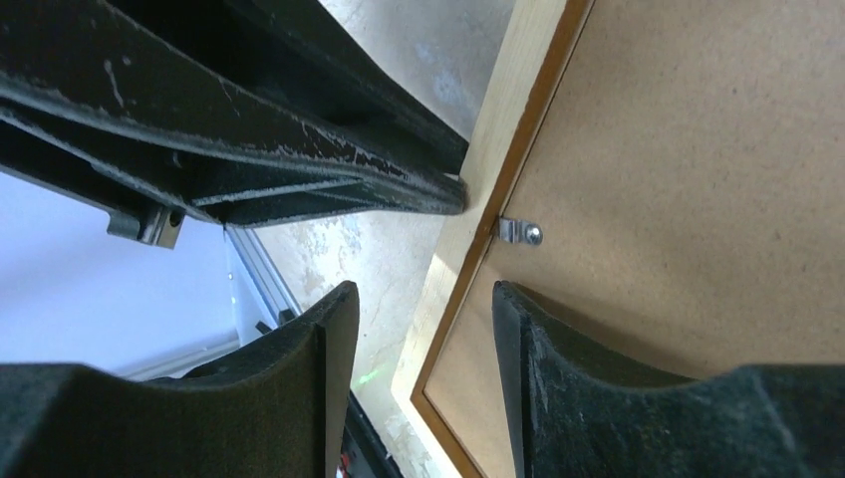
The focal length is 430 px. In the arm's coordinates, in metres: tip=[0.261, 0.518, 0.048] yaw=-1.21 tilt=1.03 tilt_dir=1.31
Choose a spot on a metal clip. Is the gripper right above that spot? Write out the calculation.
Metal clip: pixel (517, 231)
Spot straight below the gripper: (458, 279)
Offset right in the picture ≈ 0.019 m
Offset up in the picture ≈ 0.022 m
Picture right, in the arm's axes = (cos(yaw), sin(yaw)) = (cos(-1.21), sin(-1.21)) = (0.353, -0.936)
Picture up, in the arm's axes = (-sin(yaw), cos(yaw)) = (0.936, 0.353)
Move = offset right × picture right + offset up × picture up = 0.019 × (0.353, -0.936) + 0.022 × (0.936, 0.353) = (0.027, -0.010) m
Target = tip + move = (0.261, 0.518) + (0.027, -0.010) = (0.288, 0.508) m
Length of the move = √(0.027² + (-0.010)²) = 0.029 m
Lined up (within 0.02 m)? 0.029 ≥ 0.02, so no
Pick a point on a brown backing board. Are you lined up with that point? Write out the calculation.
Brown backing board: pixel (679, 189)
Spot straight below the gripper: (458, 279)
Offset right in the picture ≈ 0.065 m
Offset up in the picture ≈ 0.045 m
Picture right, in the arm's axes = (cos(yaw), sin(yaw)) = (cos(-1.21), sin(-1.21)) = (0.353, -0.936)
Picture up, in the arm's axes = (-sin(yaw), cos(yaw)) = (0.936, 0.353)
Move = offset right × picture right + offset up × picture up = 0.065 × (0.353, -0.936) + 0.045 × (0.936, 0.353) = (0.065, -0.045) m
Target = tip + move = (0.261, 0.518) + (0.065, -0.045) = (0.326, 0.473) m
Length of the move = √(0.065² + (-0.045)²) = 0.079 m
Lined up (within 0.02 m)? 0.079 ≥ 0.02, so no
